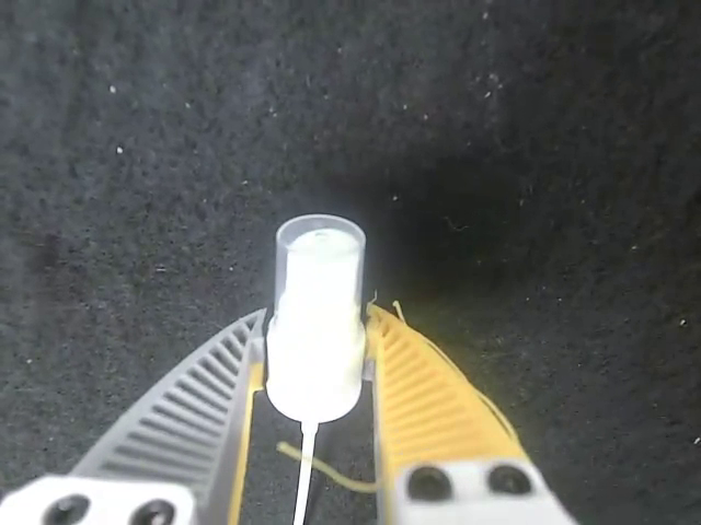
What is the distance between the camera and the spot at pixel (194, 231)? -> 120mm
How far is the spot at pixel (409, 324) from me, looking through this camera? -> 136mm
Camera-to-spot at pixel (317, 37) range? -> 99mm
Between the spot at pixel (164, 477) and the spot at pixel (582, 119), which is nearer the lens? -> The spot at pixel (164, 477)
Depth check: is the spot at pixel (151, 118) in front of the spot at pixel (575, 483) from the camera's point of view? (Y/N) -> Y
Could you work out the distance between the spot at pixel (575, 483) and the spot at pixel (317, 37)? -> 169mm
